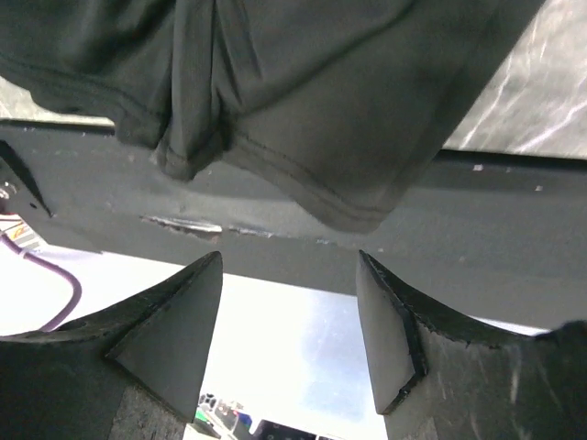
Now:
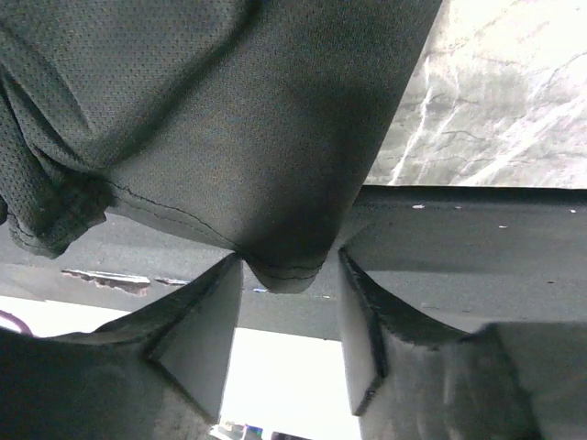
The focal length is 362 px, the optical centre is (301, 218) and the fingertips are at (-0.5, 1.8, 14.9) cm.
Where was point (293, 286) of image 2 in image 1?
[366, 227]
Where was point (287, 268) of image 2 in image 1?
[367, 209]
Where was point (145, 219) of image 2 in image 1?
[250, 164]
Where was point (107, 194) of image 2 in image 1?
[229, 140]
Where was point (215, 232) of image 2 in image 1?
[309, 178]
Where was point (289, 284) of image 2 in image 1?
[364, 225]
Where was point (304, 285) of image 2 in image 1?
[374, 227]
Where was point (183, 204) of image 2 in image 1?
[291, 151]
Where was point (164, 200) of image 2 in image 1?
[276, 146]
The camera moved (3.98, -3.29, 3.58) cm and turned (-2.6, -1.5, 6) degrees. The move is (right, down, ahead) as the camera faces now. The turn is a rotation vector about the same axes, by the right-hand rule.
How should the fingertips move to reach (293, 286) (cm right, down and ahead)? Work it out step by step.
Same point in image 1: (366, 227)
Lens distortion: small
With the camera's turn undone = (366, 227) rotated by (2.6, 1.5, -6) degrees = (376, 203)
Disparity in x = 376 - 293 = 83 px
Pixels from centre = 376 - 301 = 75 px
Depth = (focal length * move right - pixels from centre * move ahead) / disparity = (362 * 3.98 - 75 * 3.58) / 83 = (1440.76 - 268.5) / 83 = 1172.26 / 83 = 14.1 cm
Right of the camera = (x - centre x) * depth / focal length = (293 - 301) * 14.1 / 362 = -0.3 cm
Down from the camera = (y - centre y) * depth / focal length = (286 - 218) * 14.1 / 362 = 2.6 cm
Offset = (right, down, depth) - fingertips = (-0.3, 2.6, 14.1) - (-0.5, 1.8, 14.9) = (0.2, 0.8, -0.8) cm
Would the fingertips close on that exact spot? yes
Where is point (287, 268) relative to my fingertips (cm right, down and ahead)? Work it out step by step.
Same point in image 1: (367, 209)
Lens distortion: small
With the camera's turn undone = (367, 209) rotated by (2.6, 1.5, -6) degrees = (375, 185)
Disparity in x = 375 - 287 = 88 px
Pixels from centre = 375 - 301 = 74 px
Depth = (focal length * move right - pixels from centre * move ahead) / disparity = (362 * 3.98 - 74 * 3.58) / 88 = (1440.76 - 264.92) / 88 = 1175.84 / 88 = 13.4 cm
Right of the camera = (x - centre x) * depth / focal length = (287 - 301) * 13.4 / 362 = -0.5 cm
Down from the camera = (y - centre y) * depth / focal length = (268 - 218) * 13.4 / 362 = 1.9 cm
Offset = (right, down, depth) - fingertips = (-0.5, 1.9, 13.4) - (-0.5, 1.8, 14.9) = (0.0, 0.1, -1.5) cm
Would the fingertips close on that exact spot? maybe
